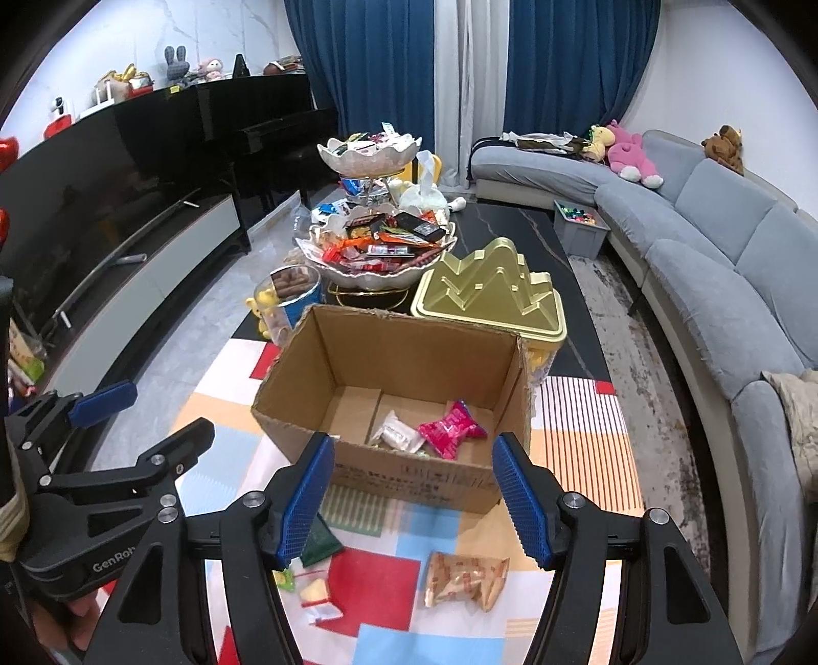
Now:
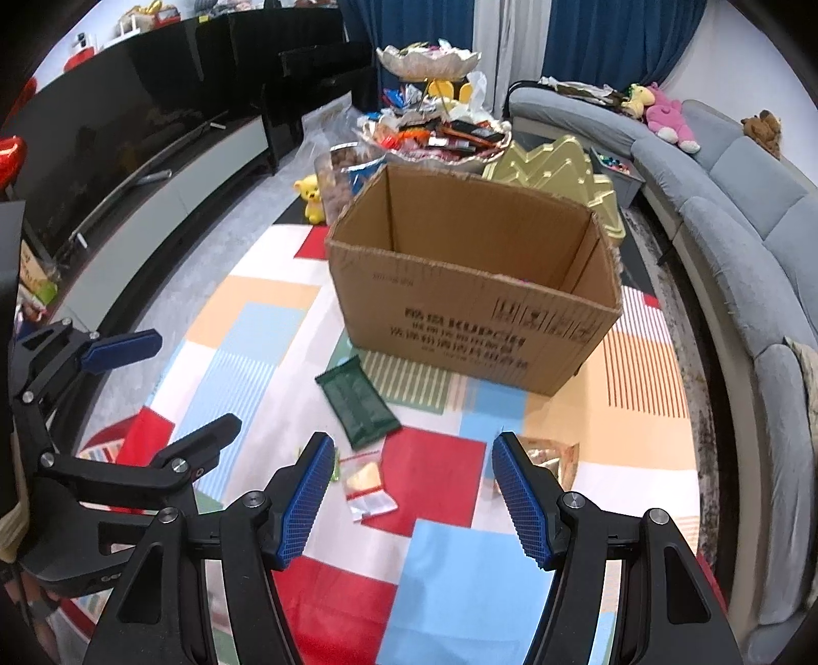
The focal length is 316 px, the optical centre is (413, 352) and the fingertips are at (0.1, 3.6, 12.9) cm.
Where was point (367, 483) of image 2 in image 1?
[317, 596]
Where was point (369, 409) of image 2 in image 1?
[315, 535]
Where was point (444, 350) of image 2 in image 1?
[374, 486]
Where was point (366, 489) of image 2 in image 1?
[316, 601]
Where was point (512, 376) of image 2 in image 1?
[441, 504]
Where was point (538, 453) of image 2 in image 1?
[462, 574]
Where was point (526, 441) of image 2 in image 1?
[455, 560]
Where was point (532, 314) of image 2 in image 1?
[436, 474]
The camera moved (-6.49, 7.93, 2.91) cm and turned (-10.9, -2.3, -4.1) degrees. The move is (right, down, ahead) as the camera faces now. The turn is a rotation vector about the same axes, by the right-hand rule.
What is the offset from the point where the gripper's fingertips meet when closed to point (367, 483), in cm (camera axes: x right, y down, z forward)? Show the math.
Same point in image 1: (317, 596)
Lens distortion: too large to triangulate
Estimated depth ≈ 26.3 cm
Right of the camera ≈ -4.1 cm
Down from the camera ≈ 11.8 cm
Offset = (right, down, depth) − fingertips = (-4.1, 11.8, 26.3) − (0.1, 3.6, 12.9) = (-4.2, 8.2, 13.4) cm
Would the fingertips close on that exact spot? no
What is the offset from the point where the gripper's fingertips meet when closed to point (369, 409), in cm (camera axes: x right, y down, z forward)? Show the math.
Same point in image 1: (315, 535)
Lens distortion: too large to triangulate
Estimated depth ≈ 30.6 cm
Right of the camera ≈ -4.4 cm
Down from the camera ≈ 5.7 cm
Offset = (right, down, depth) − fingertips = (-4.4, 5.7, 30.6) − (0.1, 3.6, 12.9) = (-4.5, 2.1, 17.7) cm
Would the fingertips close on that exact spot? no
